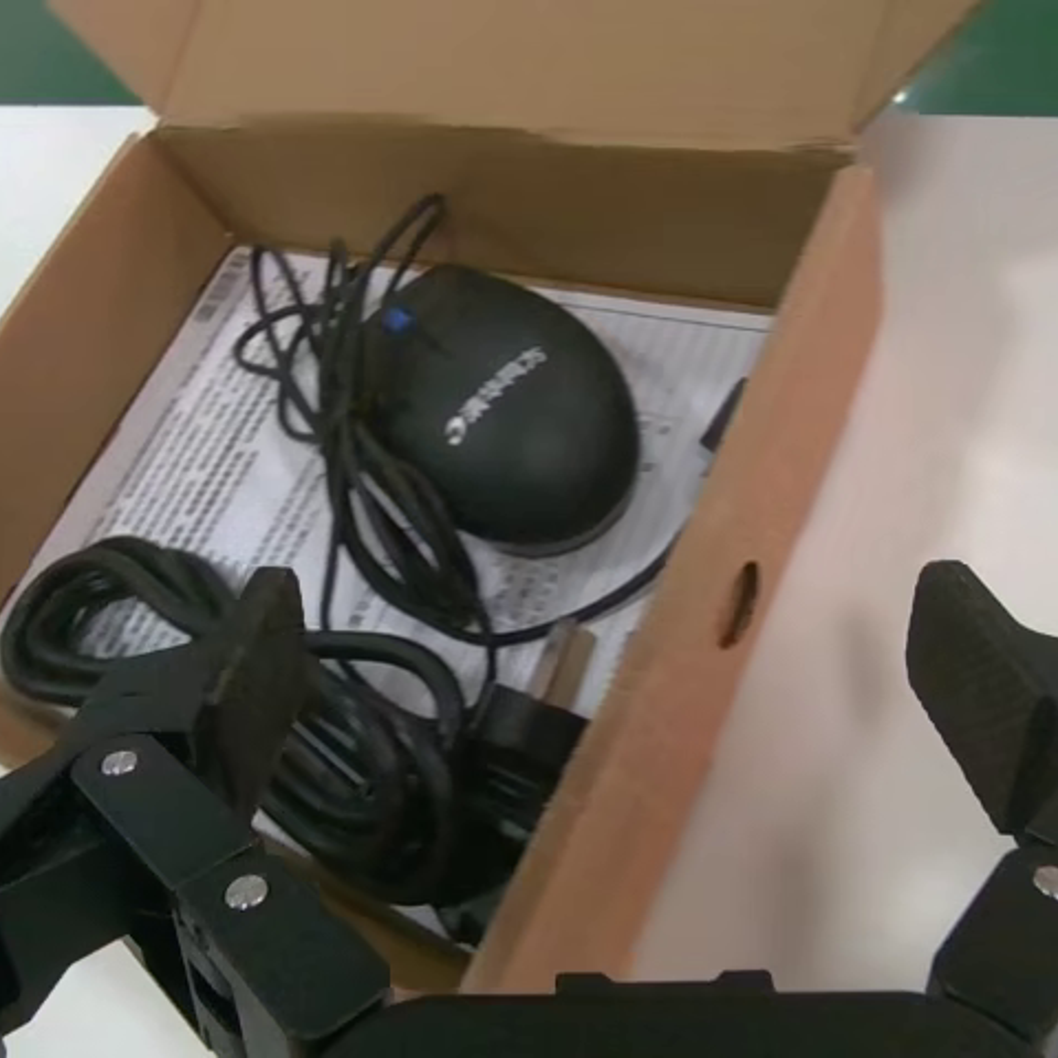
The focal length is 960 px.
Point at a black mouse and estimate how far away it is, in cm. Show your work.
Location: (505, 417)
Endpoints: (425, 477), (588, 331)
Size in the image = √((588 - 425)² + (477 - 331)²) = 219 px
Real size ≈ 5.0 cm
Distance from the camera = focal length × real size / size in the image = 960 × 5.0 / 219 = 21.9 cm
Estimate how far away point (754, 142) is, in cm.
19.5
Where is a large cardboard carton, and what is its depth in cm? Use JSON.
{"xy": [622, 131], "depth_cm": 21.1}
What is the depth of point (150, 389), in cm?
31.5
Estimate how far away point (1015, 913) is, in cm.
7.6
